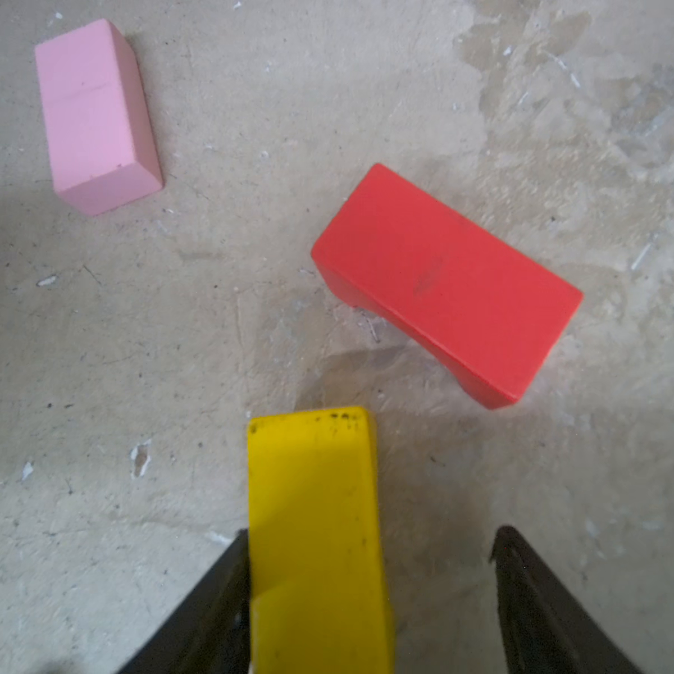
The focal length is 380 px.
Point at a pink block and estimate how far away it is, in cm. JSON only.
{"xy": [94, 117], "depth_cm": 12.8}
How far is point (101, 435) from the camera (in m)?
0.121
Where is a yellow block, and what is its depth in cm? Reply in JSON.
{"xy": [317, 525], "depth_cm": 8.2}
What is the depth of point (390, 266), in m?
0.092
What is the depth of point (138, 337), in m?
0.127
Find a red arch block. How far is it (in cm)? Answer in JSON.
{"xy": [444, 280], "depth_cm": 9.0}
